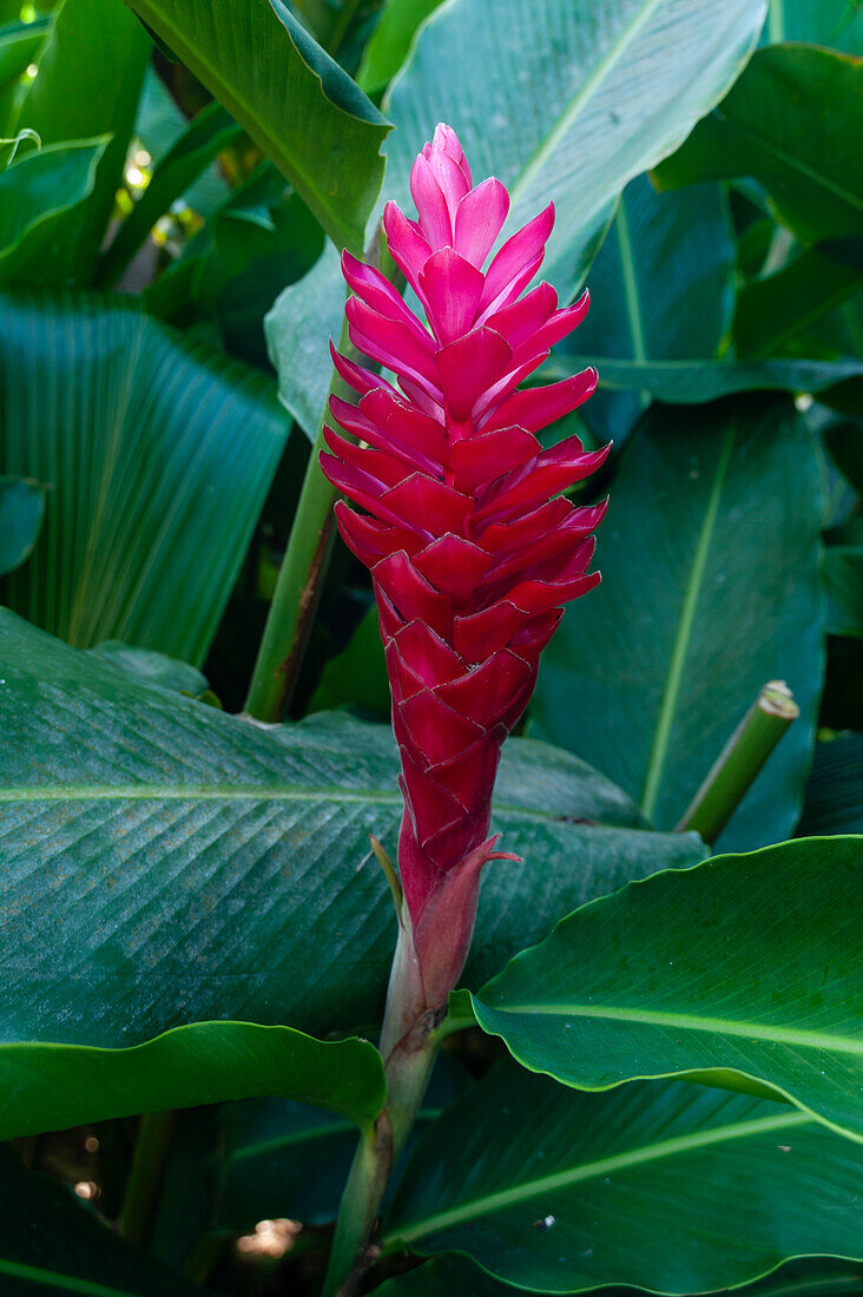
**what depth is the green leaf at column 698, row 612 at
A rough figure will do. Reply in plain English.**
I'd say 45cm.

